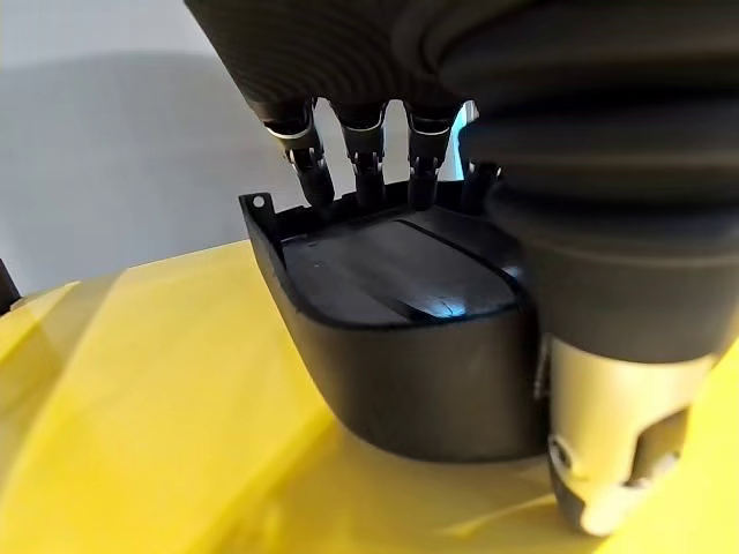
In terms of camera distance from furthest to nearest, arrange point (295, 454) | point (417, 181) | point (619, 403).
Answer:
point (417, 181), point (295, 454), point (619, 403)

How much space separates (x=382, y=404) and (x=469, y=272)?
0.09m

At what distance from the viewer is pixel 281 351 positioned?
7.59 inches

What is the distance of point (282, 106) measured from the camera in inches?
4.33

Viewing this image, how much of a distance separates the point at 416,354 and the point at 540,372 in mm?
28

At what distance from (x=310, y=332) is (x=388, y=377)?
0.03 metres

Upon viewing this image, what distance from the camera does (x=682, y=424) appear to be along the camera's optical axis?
65 millimetres

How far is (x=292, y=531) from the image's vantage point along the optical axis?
0.364 feet

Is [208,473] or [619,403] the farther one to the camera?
[208,473]

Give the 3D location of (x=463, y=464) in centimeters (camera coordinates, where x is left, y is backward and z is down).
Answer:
(-2.6, -10.9, 5.0)

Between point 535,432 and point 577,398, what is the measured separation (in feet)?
0.12

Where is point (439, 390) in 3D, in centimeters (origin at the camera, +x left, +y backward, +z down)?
(-1.6, -9.3, 2.4)

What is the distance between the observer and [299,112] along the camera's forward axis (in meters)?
0.12

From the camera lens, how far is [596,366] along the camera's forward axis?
0.203 ft

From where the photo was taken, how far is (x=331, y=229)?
0.23 metres

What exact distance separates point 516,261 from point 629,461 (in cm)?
11.9

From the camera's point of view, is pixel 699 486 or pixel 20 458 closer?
pixel 699 486

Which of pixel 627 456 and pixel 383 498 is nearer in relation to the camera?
pixel 627 456

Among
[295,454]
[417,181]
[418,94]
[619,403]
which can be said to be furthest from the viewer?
[417,181]

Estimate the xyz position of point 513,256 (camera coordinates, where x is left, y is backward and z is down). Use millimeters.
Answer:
(-68, -180, -20)

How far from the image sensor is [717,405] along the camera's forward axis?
12.9 centimetres

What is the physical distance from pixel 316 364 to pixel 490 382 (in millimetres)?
49

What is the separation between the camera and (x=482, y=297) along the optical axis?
15.7 centimetres
